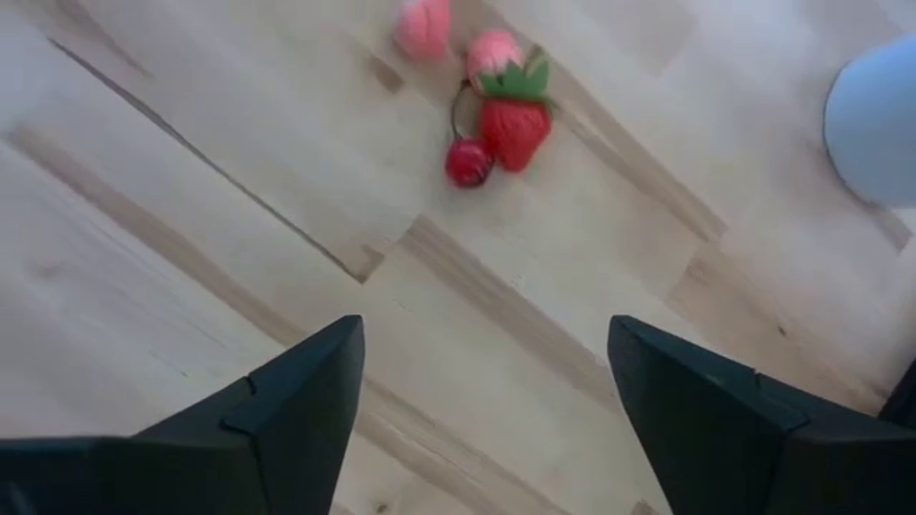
Query: How far should the jaws open to grab the red cherry? Reply in plain English.
Result: To fit around the red cherry, the fingers should spread 2.1 cm.
Query: What is the depth value of the red cherry? Reply in plain English.
Result: From where the picture was taken, the red cherry is about 20.8 cm away.
